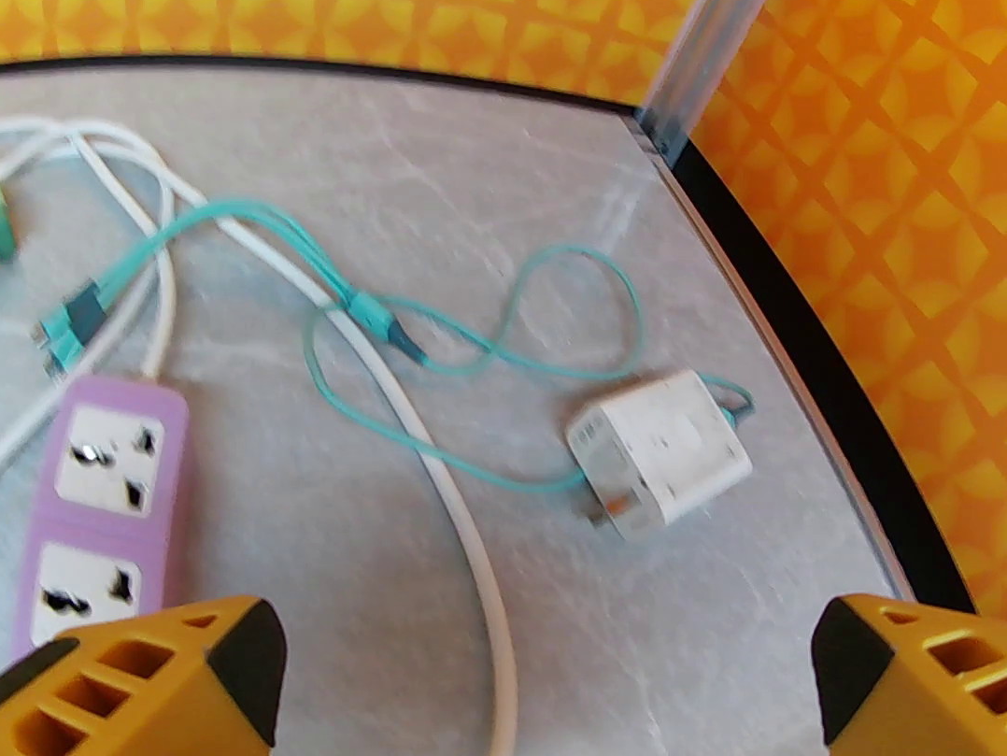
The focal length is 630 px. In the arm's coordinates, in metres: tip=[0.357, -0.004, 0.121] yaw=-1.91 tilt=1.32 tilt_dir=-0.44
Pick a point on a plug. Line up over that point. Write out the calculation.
Plug: pixel (655, 449)
Where the gripper would land: (414, 721)
Offset right in the picture ~ 0.074 m
Offset up in the picture ~ 0.100 m
Picture right, in the arm's axes = (cos(yaw), sin(yaw)) = (cos(-1.91), sin(-1.91)) = (-0.333, -0.943)
Picture up, in the arm's axes = (-sin(yaw), cos(yaw)) = (0.943, -0.333)
Move = offset right * picture right + offset up * picture up = 0.074 * (-0.333, -0.943) + 0.100 * (0.943, -0.333) = (0.070, -0.103) m
New position = tip + move = (0.357, -0.004) + (0.070, -0.103) = (0.427, -0.107) m
Length of the move = sqrt(0.070**2 + (-0.103)**2) = 0.125 m
Already lined up (within 0.02 m)? 0.125 >= 0.02, so no
